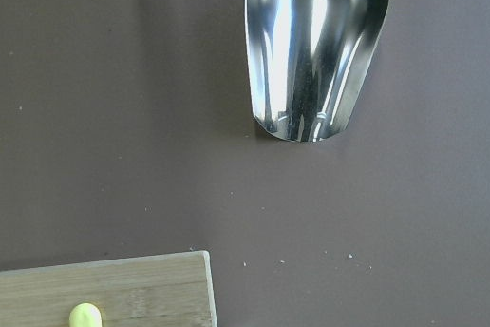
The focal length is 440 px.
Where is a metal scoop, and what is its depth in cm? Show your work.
Location: (316, 8)
Edge pixels: (247, 48), (374, 48)
Span in pixels = 374 - 247 = 127 px
Real span: about 8.9 cm
Distance = focal length * real span / span in pixels = 440 * 8.9 / 127 = 30.8 cm
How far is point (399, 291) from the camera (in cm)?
33.6
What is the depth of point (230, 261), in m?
0.338
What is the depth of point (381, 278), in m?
0.337
